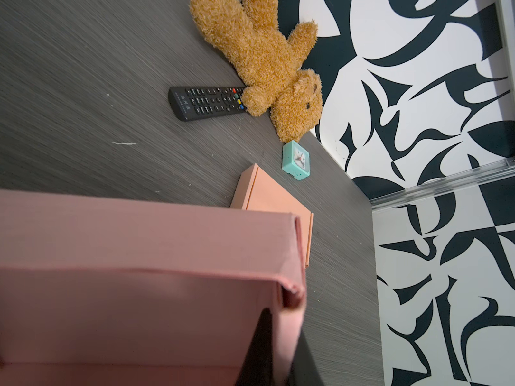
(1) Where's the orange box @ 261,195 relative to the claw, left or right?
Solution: Left.
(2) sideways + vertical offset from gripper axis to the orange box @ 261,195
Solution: 23 millimeters to the left, 60 millimeters down.
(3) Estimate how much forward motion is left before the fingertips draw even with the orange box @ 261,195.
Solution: 231 millimeters.
